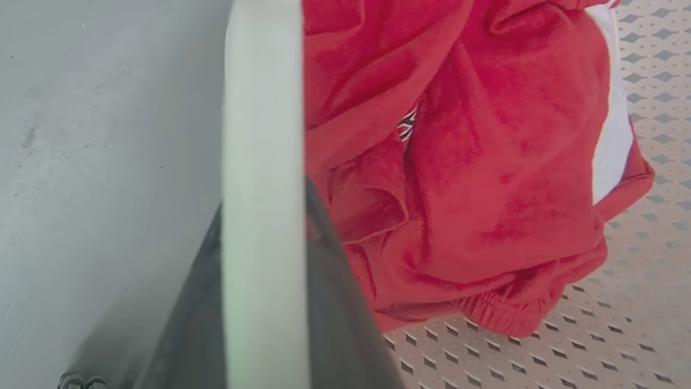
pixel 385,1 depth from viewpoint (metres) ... 0.202
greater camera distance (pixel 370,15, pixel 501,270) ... pixel 501,270
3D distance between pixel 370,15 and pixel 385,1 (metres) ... 0.010
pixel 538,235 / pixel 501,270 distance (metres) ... 0.027
